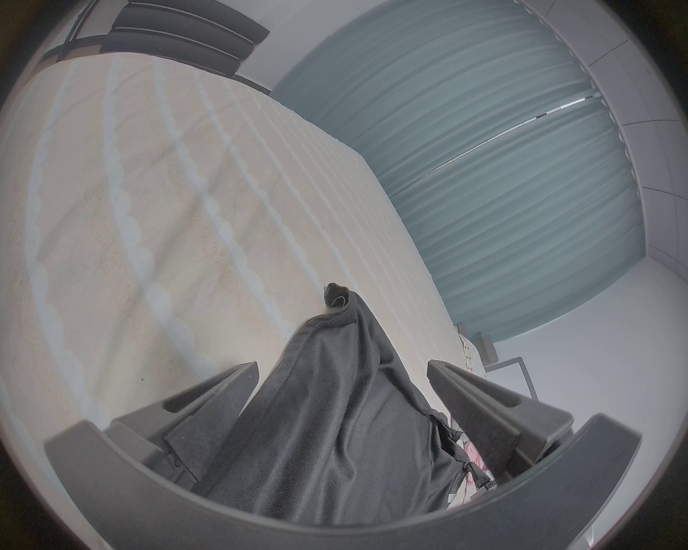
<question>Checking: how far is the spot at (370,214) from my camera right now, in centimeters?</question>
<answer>55.2 centimeters</answer>
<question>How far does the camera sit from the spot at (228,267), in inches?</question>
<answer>5.5 inches</answer>
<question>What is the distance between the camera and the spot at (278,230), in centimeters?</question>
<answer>20.5 centimeters</answer>
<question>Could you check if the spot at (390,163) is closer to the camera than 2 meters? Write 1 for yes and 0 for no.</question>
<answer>1</answer>
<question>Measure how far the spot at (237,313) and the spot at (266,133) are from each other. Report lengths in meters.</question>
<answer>0.320 meters</answer>
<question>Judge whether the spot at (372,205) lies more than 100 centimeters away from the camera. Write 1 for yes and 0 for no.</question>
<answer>0</answer>
